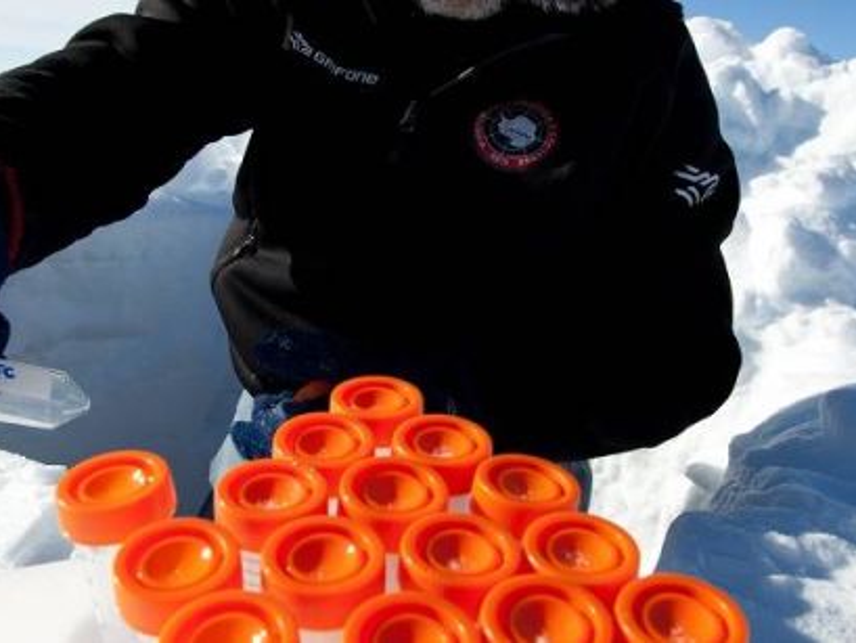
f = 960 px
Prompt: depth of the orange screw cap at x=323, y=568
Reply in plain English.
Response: In this image, the depth of the orange screw cap at x=323, y=568 is roughly 28.7 cm.

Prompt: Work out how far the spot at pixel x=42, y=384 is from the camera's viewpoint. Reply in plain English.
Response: The distance between the lens and the spot at pixel x=42, y=384 is 32.9 cm.

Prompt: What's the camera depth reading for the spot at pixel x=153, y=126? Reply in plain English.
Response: The estimated depth of the spot at pixel x=153, y=126 from the camera is 48.4 cm.

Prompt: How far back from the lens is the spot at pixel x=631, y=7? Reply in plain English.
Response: Looking through the camera, the spot at pixel x=631, y=7 is about 48.5 cm away.

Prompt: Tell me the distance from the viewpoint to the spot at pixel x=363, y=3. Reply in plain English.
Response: Relative to the camera, the spot at pixel x=363, y=3 sits at a depth of 47.9 cm.

